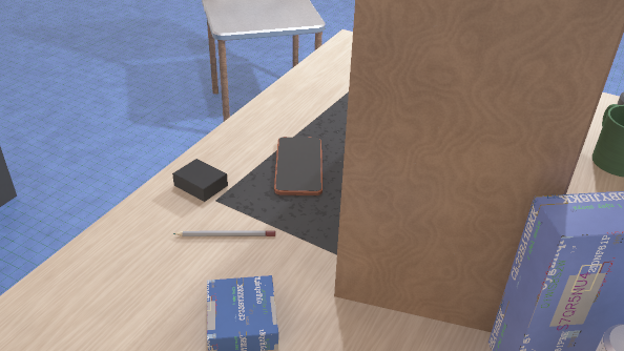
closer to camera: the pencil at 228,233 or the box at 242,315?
box

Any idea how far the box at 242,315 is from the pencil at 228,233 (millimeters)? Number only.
162

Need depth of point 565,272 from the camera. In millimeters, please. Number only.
545

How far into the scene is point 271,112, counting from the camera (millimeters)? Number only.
1073

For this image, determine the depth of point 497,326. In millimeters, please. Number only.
658

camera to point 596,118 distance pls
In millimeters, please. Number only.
1088

